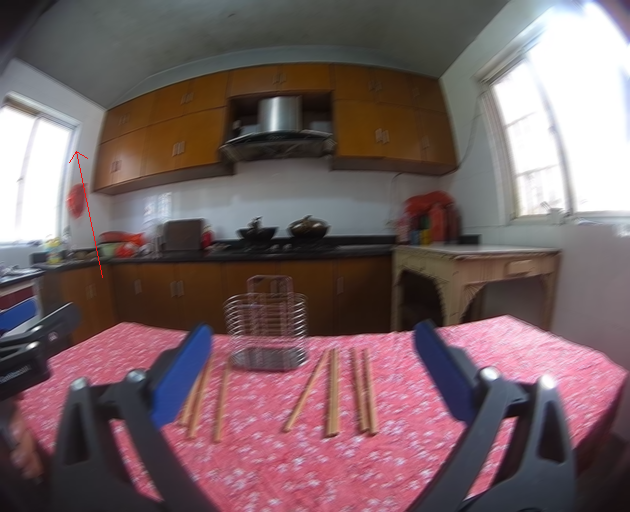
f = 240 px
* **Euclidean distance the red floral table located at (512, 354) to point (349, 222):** 1.84 metres
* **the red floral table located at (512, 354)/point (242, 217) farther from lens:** Point (242, 217)
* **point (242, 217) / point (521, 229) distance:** 2.20 metres
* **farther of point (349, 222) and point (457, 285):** Point (349, 222)
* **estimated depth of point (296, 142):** 1.68 metres
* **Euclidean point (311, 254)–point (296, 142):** 0.86 metres
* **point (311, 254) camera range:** 1.57 metres
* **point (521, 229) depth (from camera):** 1.11 metres
